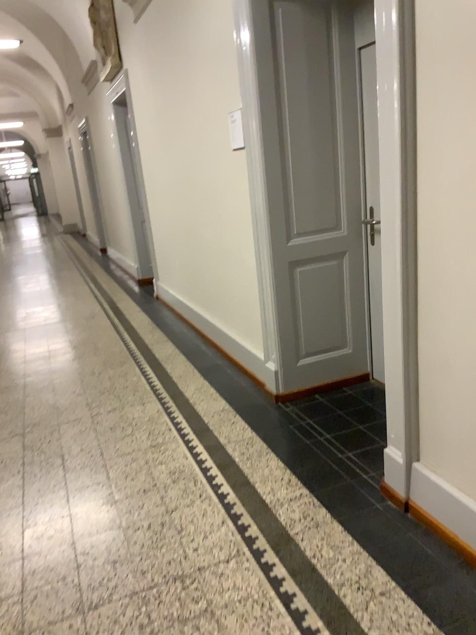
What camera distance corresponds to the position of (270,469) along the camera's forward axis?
100 inches

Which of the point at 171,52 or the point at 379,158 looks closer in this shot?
the point at 379,158

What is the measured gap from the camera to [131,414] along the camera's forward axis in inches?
130

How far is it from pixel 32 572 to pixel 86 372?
7.25ft

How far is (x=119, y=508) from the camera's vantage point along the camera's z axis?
2.36 m

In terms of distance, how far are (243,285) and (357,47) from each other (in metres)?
1.57

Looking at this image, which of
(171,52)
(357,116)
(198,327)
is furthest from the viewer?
(198,327)

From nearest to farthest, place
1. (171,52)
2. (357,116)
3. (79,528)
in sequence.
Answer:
(79,528) < (357,116) < (171,52)

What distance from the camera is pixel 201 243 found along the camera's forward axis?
432 cm

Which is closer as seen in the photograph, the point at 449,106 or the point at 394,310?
the point at 449,106

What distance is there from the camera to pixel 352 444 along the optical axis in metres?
2.69

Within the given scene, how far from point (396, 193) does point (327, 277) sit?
137 centimetres

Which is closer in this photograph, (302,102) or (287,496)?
(287,496)

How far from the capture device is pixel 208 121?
3.61 metres

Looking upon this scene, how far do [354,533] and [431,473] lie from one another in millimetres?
375

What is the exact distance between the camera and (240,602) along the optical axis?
1.78 metres

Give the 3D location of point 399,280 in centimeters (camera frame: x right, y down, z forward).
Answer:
(60, -11, 195)

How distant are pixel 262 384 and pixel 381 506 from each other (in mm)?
1360

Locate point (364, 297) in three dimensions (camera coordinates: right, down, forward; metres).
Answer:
(0.82, -0.08, 3.39)

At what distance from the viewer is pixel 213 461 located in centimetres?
266

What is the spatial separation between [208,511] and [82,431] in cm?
118

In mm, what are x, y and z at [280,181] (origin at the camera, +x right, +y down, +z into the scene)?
(241, -720, 2939)

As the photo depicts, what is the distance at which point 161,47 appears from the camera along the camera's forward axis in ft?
14.5
